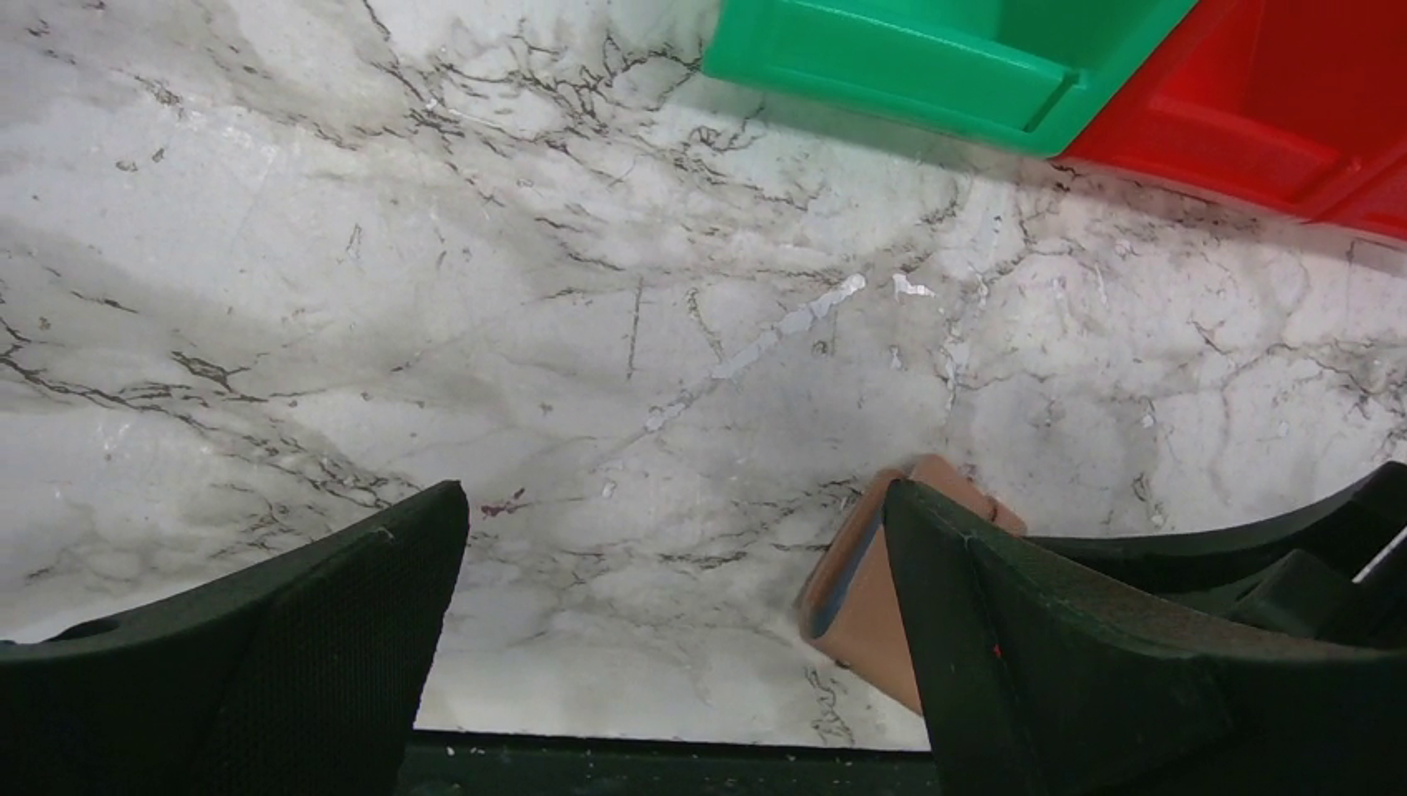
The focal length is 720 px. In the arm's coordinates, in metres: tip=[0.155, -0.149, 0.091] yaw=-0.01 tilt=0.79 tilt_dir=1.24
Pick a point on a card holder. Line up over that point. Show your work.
Card holder: pixel (847, 606)
Spot straight below the gripper: (603, 429)
Offset right in the image ≈ 0.077 m
Offset up in the image ≈ -0.059 m
Image right, in the arm's axes = (cos(yaw), sin(yaw)) = (cos(-0.01), sin(-0.01)) = (1.000, -0.010)
Image up, in the arm's axes = (-sin(yaw), cos(yaw)) = (0.010, 1.000)
Move = offset right · image right + offset up · image up = 0.077 · (1.000, -0.010) + (-0.059) · (0.010, 1.000) = (0.076, -0.060) m
Target = tip + move = (0.155, -0.149) + (0.076, -0.060) = (0.231, -0.209) m
Length of the move = √(0.076² + (-0.060)²) = 0.097 m
Lined up to begin with (within 0.02 m)? 0.097 ≥ 0.02, so no
